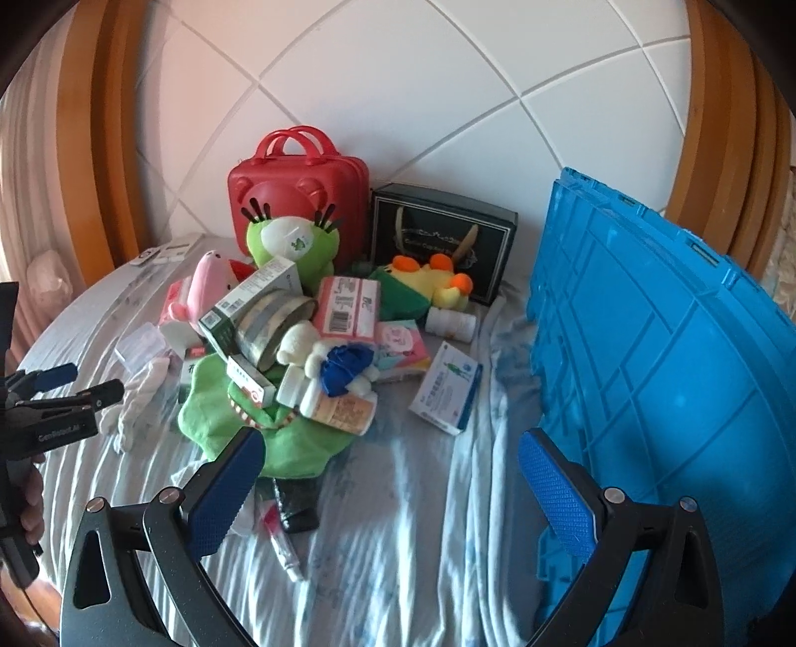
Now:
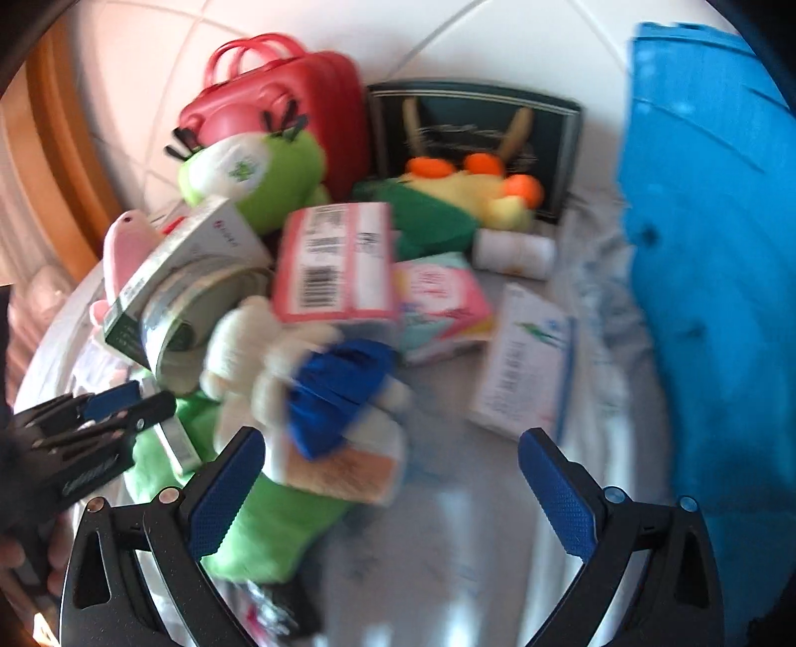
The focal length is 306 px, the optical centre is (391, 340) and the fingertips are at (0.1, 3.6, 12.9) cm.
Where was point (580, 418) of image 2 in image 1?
[477, 417]
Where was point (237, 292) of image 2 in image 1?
[298, 316]
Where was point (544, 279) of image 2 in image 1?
[469, 342]
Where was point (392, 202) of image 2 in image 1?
[380, 283]
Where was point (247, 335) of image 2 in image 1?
[305, 335]
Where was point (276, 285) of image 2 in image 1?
[317, 316]
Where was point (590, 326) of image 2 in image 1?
[491, 370]
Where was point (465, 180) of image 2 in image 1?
[426, 274]
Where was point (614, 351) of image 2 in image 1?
[508, 386]
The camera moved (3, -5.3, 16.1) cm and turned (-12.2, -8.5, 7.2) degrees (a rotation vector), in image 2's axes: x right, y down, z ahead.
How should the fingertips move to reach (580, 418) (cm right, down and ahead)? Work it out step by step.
In image 1: (477, 417)
Lens distortion: too large to triangulate
Estimated depth ≈ 18.0 cm
Right of the camera ≈ 13.2 cm
Down from the camera ≈ 5.4 cm
From the fingertips = (right, down, depth) - fingertips = (13.2, 5.4, 18.0) - (0.1, 3.6, 12.9) = (13.1, 1.8, 5.1) cm
If I closed now, would that point be between the fingertips? no
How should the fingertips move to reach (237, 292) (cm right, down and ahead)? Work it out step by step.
In image 1: (298, 316)
Lens distortion: too large to triangulate
Estimated depth ≈ 17.2 cm
Right of the camera ≈ -9.6 cm
Down from the camera ≈ -3.0 cm
From the fingertips = (right, down, depth) - fingertips = (-9.6, -3.0, 17.2) - (0.1, 3.6, 12.9) = (-9.7, -6.6, 4.3) cm
If I closed now, would that point be between the fingertips? no
